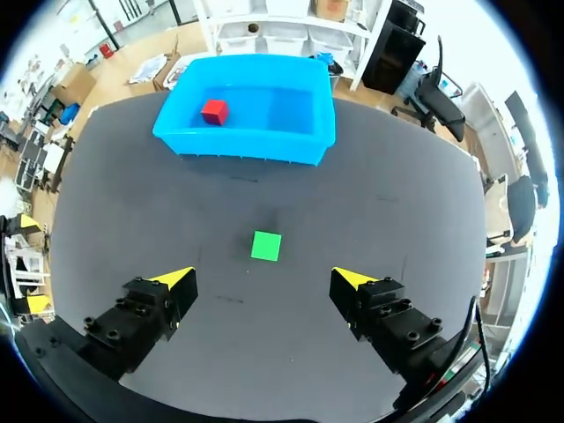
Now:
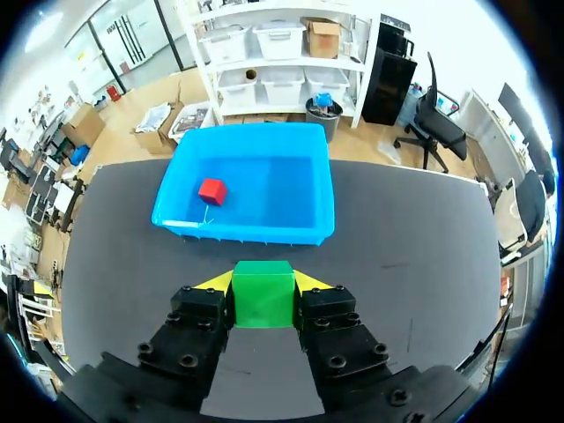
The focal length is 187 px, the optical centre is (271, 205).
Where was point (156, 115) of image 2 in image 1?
[151, 66]
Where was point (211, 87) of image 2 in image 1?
[210, 39]
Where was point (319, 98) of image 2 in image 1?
[320, 56]
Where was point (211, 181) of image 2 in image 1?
[215, 102]
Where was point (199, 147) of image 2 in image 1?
[204, 76]
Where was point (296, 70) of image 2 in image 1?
[300, 28]
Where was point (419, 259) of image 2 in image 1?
[410, 198]
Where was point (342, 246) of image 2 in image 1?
[338, 169]
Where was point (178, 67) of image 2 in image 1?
[175, 22]
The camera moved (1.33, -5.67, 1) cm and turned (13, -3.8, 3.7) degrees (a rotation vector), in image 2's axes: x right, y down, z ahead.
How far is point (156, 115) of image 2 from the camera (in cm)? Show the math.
In image 1: (151, 66)
Lens distortion: too large to triangulate
Estimated depth ≈ 122.0 cm
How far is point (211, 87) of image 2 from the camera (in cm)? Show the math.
In image 1: (210, 39)
Lens distortion: too large to triangulate
Estimated depth ≈ 110.3 cm
